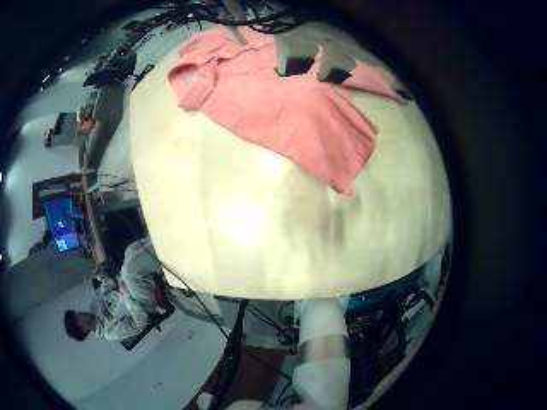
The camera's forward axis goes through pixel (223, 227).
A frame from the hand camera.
**The surface at <115, 229> is how far from the camera? In mm, please. Format: JSON**
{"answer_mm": 1337}

**Give the depth of the surface at <252, 320> relative to the camera. In mm, please. Format: JSON**
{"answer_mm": 482}

**Which of these two is further from the camera: the surface at <175, 260>, the surface at <265, 311>? Format: JSON**
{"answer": "surface at <265, 311>"}

**Which is at less depth: the surface at <144, 212> or the surface at <276, 226>? Format: JSON**
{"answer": "surface at <276, 226>"}

**What's the range from the camera to the surface at <260, 185>? In mm, please. Format: JSON**
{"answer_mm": 189}

**What's the distance between the surface at <175, 260> and the surface at <115, 229>? In mm, please. Format: JSON**
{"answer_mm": 1610}

